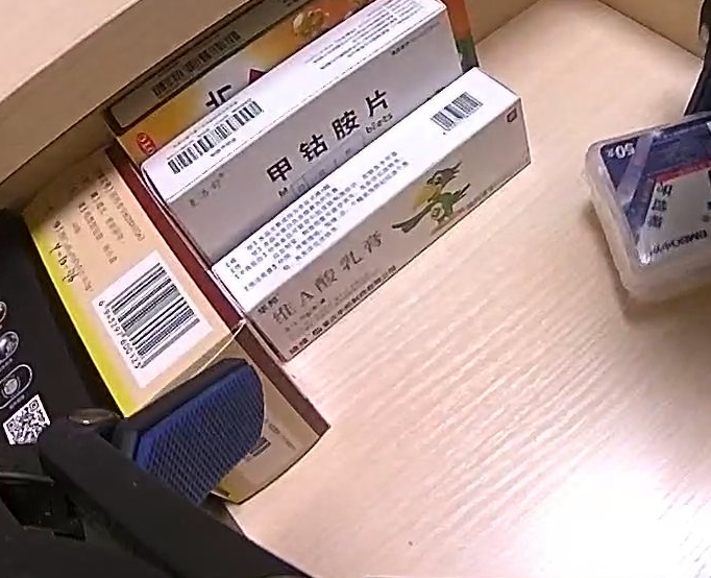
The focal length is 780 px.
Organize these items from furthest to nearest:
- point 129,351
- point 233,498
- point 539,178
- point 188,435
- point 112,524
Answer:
point 539,178 > point 233,498 > point 129,351 > point 188,435 > point 112,524

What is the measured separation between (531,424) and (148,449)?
0.531 ft

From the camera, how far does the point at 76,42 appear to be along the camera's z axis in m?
0.217

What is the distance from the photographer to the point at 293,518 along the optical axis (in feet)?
0.835

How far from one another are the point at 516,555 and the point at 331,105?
158 mm

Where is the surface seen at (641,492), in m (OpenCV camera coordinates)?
(0.085, 0.065, 0.224)

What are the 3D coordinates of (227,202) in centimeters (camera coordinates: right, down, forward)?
(-4.4, -2.8, 26.2)

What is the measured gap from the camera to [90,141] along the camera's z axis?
259 millimetres

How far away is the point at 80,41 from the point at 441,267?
0.492 ft

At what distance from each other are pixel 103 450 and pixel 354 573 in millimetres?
161

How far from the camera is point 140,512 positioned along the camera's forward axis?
0.083 m

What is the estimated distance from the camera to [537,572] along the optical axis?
0.729 ft

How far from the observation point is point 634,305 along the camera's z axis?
0.256 metres

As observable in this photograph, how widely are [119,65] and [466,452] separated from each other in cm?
16.4

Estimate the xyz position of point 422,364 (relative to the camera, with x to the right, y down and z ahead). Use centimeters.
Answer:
(2.3, 2.6, 27.0)

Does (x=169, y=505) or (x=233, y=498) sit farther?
(x=233, y=498)

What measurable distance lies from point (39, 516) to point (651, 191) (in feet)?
0.663

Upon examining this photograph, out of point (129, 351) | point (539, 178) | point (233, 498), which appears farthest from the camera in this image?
point (539, 178)

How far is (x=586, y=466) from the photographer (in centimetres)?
23.4

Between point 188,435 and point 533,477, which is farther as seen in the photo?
point 533,477

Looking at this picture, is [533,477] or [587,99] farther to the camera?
[587,99]

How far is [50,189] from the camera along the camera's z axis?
26.1 cm

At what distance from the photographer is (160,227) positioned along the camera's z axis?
23.7 cm
